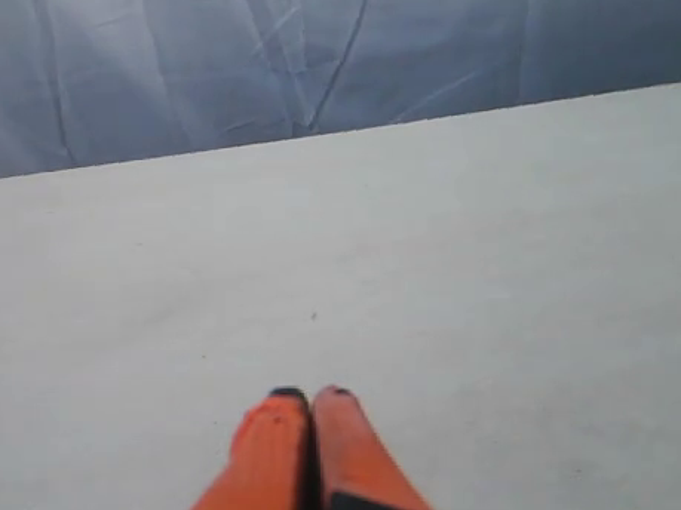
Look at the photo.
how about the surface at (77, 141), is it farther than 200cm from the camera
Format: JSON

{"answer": false}

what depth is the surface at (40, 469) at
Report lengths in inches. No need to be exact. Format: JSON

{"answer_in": 17}

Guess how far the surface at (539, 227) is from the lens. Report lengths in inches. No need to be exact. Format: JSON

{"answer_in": 23}

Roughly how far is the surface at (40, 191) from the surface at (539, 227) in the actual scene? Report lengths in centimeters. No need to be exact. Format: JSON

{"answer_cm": 43}

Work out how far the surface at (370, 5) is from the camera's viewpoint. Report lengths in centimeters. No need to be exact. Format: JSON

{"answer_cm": 76}

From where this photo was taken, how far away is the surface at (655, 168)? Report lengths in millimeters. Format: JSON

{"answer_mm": 644}

